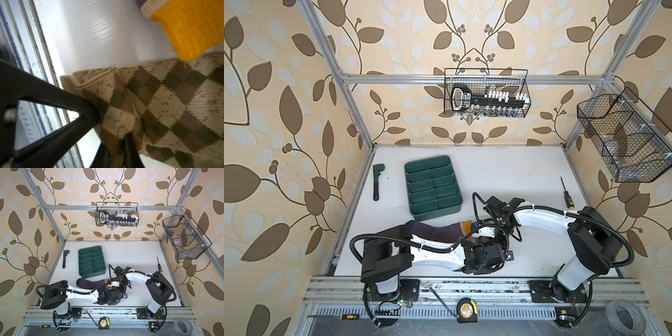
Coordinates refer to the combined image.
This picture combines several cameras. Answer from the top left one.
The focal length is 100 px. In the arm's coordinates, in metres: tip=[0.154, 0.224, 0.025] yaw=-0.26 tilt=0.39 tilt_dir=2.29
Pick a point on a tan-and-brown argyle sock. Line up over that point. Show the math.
Tan-and-brown argyle sock: pixel (168, 95)
Where the gripper would land: (121, 122)
Error right in the image: about 0.044 m
Error up in the image: about 0.042 m
Image right, in the arm's axes = (cos(yaw), sin(yaw)) = (cos(-0.26), sin(-0.26)) = (0.966, -0.257)
Image up, in the arm's axes = (-sin(yaw), cos(yaw)) = (0.257, 0.966)
Move = error right * image right + error up * image up = 0.044 * (0.966, -0.257) + 0.042 * (0.257, 0.966) = (0.053, 0.029) m
New position = tip + move = (0.154, 0.224) + (0.053, 0.029) = (0.207, 0.253) m
Distance to move = sqrt(0.053^2 + 0.029^2) = 0.060 m
Lined up already (within 0.02 m)? 0.060 >= 0.02, so no
